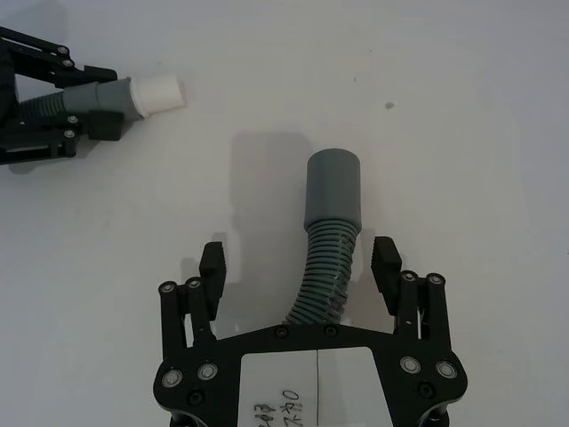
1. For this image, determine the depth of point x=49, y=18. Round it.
24 cm.
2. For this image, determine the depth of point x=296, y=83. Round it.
20 cm.
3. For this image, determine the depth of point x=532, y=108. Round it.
19 cm.
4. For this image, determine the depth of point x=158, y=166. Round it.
19 cm.
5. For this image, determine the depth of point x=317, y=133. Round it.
19 cm.
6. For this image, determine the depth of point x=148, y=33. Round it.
23 cm.
